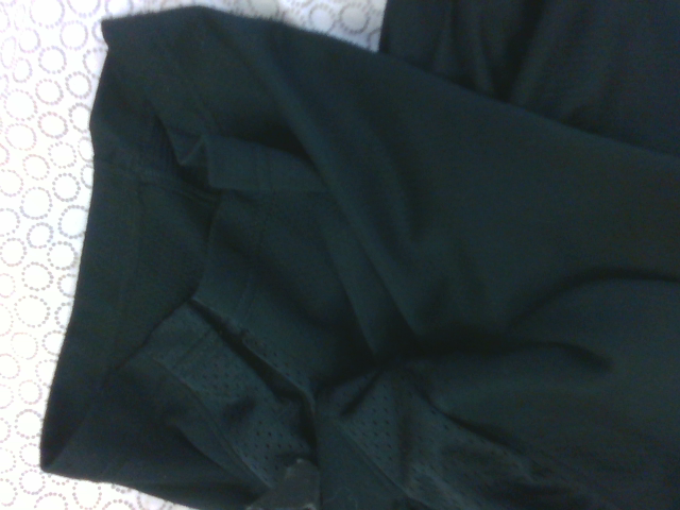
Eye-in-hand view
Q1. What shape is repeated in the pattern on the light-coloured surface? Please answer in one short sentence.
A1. The pattern consists of repeated circles.

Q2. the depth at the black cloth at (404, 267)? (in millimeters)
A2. About 285 mm.

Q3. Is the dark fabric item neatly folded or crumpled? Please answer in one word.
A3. Crumpled

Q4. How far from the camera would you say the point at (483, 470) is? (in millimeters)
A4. It's about 269 mm away.

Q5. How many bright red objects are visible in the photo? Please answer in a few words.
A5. There are none.

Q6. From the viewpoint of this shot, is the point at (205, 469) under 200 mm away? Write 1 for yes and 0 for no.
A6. 0

